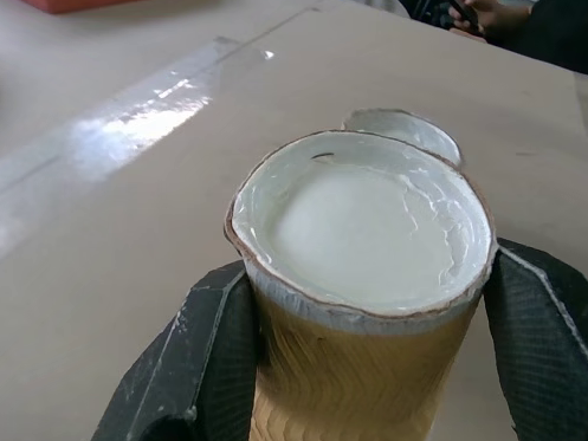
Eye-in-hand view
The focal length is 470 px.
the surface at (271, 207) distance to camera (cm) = 9.7
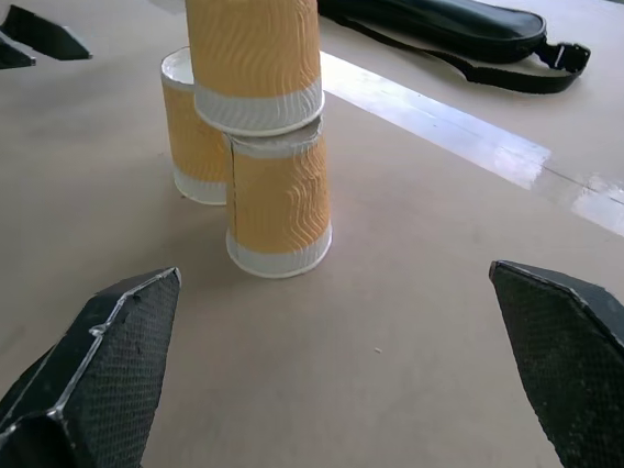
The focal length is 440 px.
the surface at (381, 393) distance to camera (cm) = 20.7
